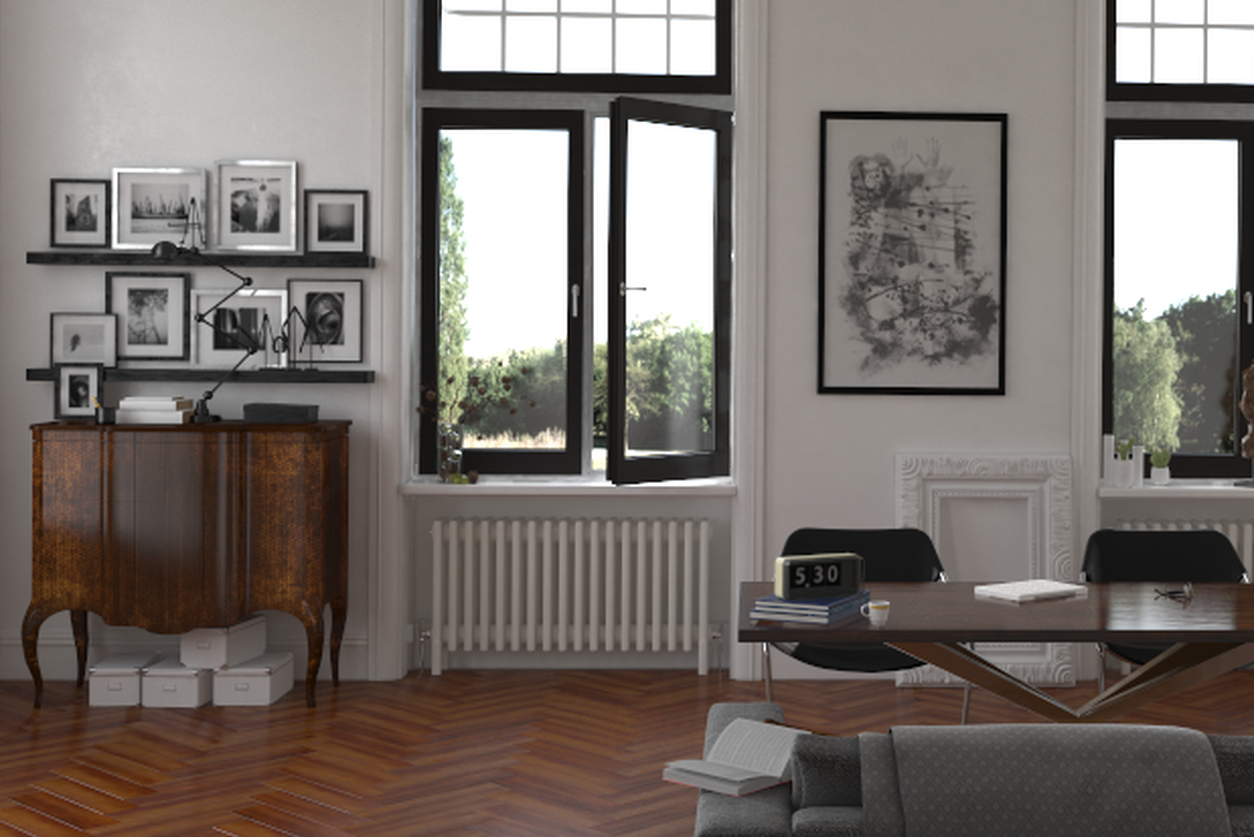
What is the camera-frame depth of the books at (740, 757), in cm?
400.1
